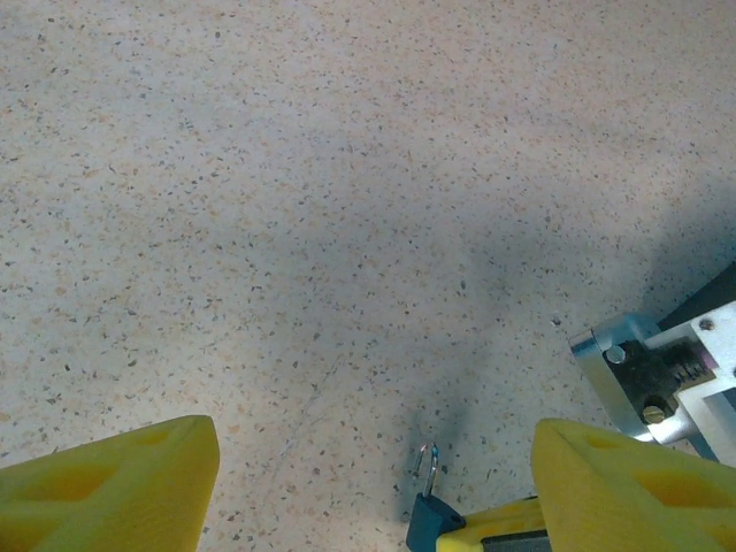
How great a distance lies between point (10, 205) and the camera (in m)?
0.23

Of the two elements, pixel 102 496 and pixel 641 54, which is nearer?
pixel 102 496

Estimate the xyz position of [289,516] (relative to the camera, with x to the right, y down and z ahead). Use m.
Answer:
(-0.037, 0.114, 0.210)

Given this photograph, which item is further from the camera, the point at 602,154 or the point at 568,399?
the point at 602,154

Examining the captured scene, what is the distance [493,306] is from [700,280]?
168 millimetres

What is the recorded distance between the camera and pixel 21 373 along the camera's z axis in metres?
0.21

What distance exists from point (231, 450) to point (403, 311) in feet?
0.38

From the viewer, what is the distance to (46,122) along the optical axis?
0.831 ft

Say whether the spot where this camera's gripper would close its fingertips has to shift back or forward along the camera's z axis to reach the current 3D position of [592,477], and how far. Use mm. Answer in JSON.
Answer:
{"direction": "back", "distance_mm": 24}

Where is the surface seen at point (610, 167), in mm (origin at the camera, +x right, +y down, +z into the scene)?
(183, -82, 336)

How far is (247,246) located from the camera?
9.95 inches

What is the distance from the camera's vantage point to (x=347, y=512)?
21.6 cm

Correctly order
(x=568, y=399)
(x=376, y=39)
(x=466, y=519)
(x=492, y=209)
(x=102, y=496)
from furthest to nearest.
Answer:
(x=376, y=39)
(x=492, y=209)
(x=568, y=399)
(x=466, y=519)
(x=102, y=496)

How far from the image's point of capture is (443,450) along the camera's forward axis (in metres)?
0.24

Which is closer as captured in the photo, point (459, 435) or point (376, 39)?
point (459, 435)

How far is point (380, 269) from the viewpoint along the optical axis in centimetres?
26.6

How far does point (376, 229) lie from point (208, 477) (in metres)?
0.20

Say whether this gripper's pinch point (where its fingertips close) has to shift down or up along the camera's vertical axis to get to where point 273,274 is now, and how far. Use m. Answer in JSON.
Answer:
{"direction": "up", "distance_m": 0.035}

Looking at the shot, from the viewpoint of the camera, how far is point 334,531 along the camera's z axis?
0.21 m

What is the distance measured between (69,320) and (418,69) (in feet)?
0.91

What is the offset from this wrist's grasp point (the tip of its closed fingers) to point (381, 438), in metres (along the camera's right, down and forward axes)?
(0.006, 0.050, 0.139)

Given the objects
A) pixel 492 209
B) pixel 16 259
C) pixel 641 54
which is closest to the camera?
pixel 16 259

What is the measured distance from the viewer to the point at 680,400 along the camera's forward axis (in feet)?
0.41

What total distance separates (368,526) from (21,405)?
0.17 m

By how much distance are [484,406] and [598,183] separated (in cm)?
19.2

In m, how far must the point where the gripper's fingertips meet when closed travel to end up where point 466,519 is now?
0.13

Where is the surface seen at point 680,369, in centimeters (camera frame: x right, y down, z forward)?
(8.9, 2.7, 12.6)
